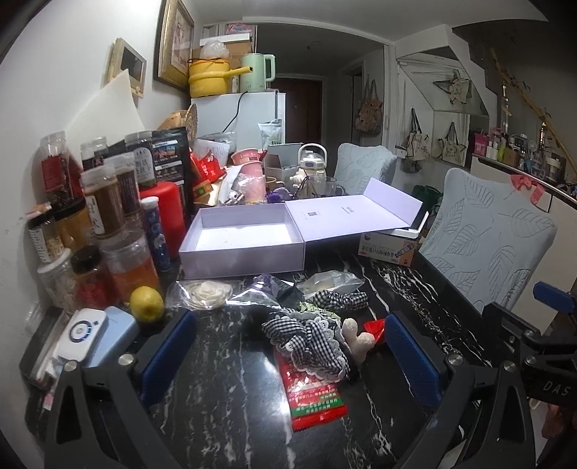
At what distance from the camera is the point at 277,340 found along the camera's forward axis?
0.237 m

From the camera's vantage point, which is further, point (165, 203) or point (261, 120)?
point (261, 120)

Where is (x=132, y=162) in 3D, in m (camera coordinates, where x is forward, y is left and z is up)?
(0.302, 0.260, 0.124)

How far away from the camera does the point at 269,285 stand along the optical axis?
0.314 meters

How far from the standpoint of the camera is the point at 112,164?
25.0 centimetres

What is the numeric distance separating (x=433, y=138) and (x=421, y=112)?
1.059 ft

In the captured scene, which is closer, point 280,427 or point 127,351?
point 280,427

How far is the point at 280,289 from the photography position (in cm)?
33.7

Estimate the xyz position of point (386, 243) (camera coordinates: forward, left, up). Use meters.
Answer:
(0.429, -0.197, -0.018)

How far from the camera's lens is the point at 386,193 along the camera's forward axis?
0.516 metres

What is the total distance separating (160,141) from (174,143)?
3.6 centimetres

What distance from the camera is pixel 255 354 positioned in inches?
9.98

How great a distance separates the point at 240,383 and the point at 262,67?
1.337m

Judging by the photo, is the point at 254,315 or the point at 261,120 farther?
the point at 261,120

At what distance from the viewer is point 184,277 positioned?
0.388 meters

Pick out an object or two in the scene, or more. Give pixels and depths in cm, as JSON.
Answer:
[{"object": "lemon", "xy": [147, 303], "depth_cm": 26.1}, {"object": "red snack packet", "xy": [313, 396], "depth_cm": 19.1}, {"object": "open lilac box", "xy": [241, 235], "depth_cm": 53.5}, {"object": "black-and-white checked doll", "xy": [311, 336], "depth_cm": 21.8}, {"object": "black marble table", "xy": [230, 394], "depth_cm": 19.9}, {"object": "red canister", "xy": [162, 201], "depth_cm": 38.5}]

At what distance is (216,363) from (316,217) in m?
0.342

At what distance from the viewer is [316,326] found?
22.1cm
